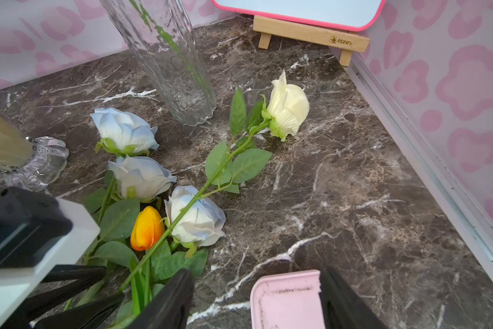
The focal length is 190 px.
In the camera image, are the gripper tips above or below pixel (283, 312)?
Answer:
Above.
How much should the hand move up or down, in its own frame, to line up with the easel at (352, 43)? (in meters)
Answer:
0.12 m up.
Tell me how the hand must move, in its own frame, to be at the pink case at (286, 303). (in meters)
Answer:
0.03 m to the right; 0.11 m down; 0.05 m forward.
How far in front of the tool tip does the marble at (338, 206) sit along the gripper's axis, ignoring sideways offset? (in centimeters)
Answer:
14 cm.
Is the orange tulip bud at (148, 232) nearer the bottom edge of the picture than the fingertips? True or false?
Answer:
False.
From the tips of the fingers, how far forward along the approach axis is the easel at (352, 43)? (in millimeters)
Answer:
307 mm.
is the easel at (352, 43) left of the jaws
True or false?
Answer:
False.
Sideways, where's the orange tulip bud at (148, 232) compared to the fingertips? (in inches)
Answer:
5 in to the left.
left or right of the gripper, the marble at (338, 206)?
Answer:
Right.
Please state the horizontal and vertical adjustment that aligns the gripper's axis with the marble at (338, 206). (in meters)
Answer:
0.11 m to the right; 0.06 m down.
